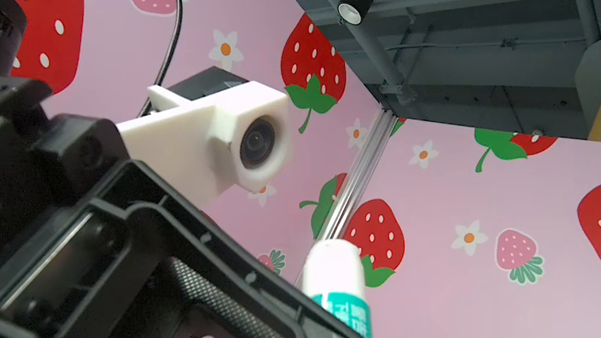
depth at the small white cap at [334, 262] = 11.5 centimeters
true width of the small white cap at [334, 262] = 1.6 centimeters
